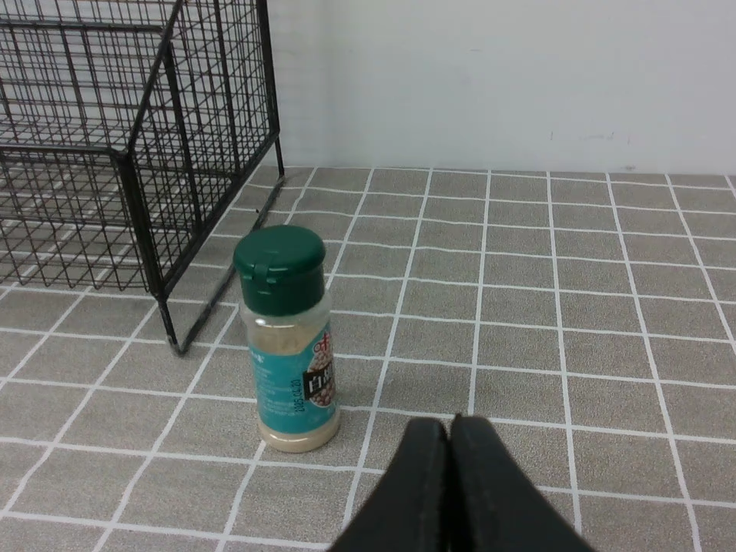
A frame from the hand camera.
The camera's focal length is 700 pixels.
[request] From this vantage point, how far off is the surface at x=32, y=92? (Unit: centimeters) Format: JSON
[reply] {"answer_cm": 60.0}
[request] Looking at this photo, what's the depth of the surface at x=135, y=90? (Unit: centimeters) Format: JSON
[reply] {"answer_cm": 58.5}
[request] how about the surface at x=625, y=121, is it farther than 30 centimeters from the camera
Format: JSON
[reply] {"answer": true}
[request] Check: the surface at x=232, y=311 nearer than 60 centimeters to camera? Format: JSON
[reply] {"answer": true}
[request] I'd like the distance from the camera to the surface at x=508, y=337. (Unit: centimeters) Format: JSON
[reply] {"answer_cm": 40.2}
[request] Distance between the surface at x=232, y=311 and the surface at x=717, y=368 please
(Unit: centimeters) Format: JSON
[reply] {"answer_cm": 28.4}
